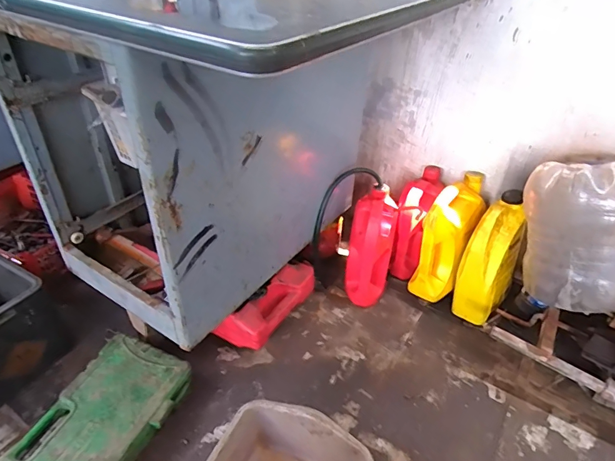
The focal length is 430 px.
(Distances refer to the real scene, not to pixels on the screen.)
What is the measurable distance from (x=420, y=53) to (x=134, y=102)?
2.598 feet

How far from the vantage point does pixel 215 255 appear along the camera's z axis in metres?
0.797

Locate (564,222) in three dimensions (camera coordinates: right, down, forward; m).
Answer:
(0.513, -0.016, 0.856)

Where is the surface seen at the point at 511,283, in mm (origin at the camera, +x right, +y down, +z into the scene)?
(559, 147, 1175)

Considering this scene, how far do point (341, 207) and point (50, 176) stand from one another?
2.303 feet

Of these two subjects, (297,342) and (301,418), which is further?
(297,342)

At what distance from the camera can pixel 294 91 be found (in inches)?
32.17

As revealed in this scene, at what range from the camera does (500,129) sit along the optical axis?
107.5 cm

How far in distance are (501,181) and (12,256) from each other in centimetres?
133.0

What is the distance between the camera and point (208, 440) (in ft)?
2.891

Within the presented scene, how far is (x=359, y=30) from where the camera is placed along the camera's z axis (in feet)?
1.666

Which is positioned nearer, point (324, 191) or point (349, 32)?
point (349, 32)

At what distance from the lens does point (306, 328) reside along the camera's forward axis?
113.8cm

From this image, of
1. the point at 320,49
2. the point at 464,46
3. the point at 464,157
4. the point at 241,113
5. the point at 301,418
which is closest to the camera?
the point at 320,49

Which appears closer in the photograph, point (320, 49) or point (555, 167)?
point (320, 49)

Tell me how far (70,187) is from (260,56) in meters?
0.707

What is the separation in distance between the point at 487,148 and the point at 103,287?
3.232ft

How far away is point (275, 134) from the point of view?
807 millimetres

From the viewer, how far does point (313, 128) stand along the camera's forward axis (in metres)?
0.917

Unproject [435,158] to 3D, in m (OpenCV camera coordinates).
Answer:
(0.366, -0.204, 1.220)

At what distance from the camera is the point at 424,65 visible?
109.2 cm

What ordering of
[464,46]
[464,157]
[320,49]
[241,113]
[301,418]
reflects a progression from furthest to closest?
[464,157] → [464,46] → [301,418] → [241,113] → [320,49]

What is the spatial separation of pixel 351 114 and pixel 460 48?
0.305 m
